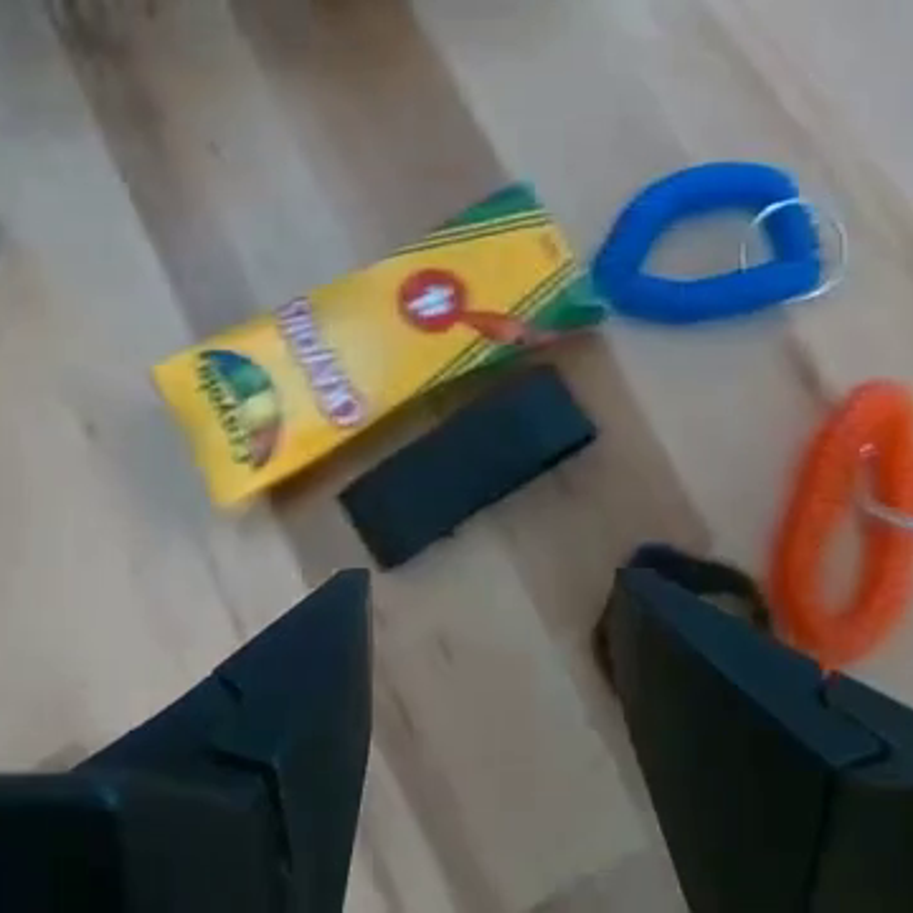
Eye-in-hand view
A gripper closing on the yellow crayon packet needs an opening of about 3.1 centimeters.
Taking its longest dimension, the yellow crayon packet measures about 9.2 centimeters.
